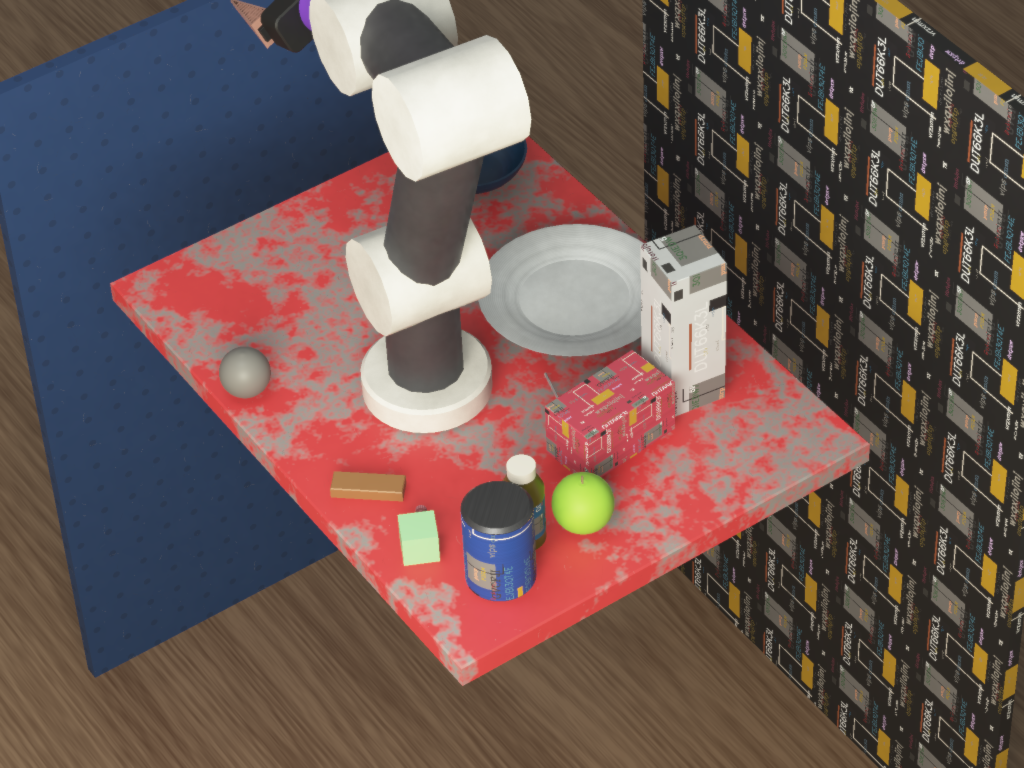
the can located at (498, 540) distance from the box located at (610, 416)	0.23 meters
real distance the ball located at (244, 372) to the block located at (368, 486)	0.20 meters
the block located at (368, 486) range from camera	3.42 meters
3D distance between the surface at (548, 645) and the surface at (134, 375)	0.73 meters
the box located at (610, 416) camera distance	3.40 meters
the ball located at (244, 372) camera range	3.51 meters
